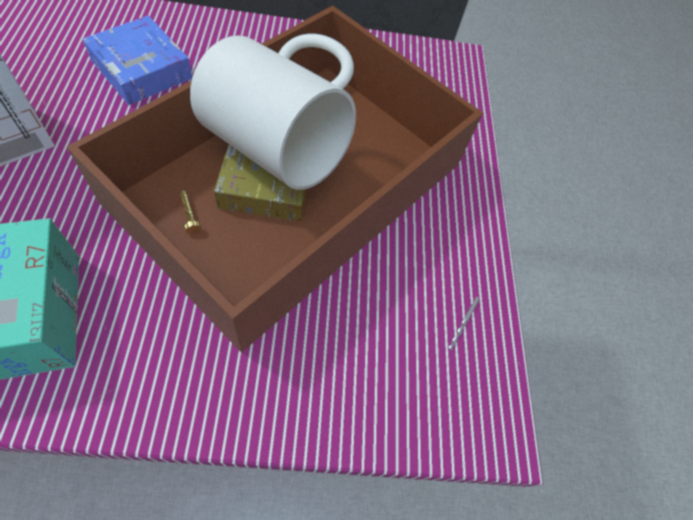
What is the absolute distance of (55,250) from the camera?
0.359 meters

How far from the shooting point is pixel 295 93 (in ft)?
1.151

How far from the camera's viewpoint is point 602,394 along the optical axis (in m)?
1.235

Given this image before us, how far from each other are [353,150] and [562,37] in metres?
1.899

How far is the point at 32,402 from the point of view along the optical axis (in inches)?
13.80

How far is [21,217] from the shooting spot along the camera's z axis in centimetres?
42.2

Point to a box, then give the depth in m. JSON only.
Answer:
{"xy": [138, 59], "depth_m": 0.494}

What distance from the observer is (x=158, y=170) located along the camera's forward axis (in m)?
0.460

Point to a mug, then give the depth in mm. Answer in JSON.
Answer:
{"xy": [269, 103], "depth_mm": 354}

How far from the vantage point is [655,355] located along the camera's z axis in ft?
4.290

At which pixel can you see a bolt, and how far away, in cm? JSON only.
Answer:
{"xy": [191, 224], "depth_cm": 41.9}

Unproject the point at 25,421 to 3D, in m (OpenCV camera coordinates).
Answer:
(-0.232, 0.117, 0.344)

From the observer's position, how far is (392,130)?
20.53 inches

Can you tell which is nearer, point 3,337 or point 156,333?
point 3,337

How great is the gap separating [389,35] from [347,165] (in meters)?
0.227

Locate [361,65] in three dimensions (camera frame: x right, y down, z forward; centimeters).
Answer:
(1.6, -21.1, 51.4)

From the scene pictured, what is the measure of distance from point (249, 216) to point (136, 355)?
0.512ft

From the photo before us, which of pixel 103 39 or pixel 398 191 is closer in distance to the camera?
pixel 398 191

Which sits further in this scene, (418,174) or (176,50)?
(176,50)

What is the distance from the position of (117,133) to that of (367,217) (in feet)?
0.719
